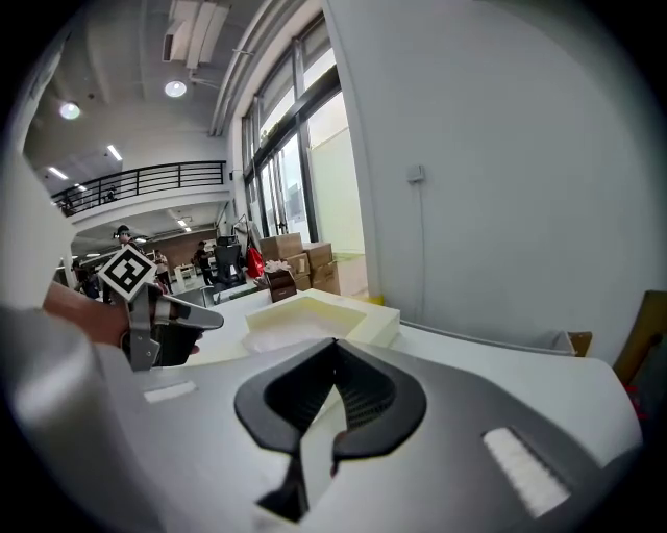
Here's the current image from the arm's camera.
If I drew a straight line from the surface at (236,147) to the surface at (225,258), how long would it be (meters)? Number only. 2.93
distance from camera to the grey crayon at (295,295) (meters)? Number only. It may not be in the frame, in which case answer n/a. n/a
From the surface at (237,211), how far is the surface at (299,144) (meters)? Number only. 2.50
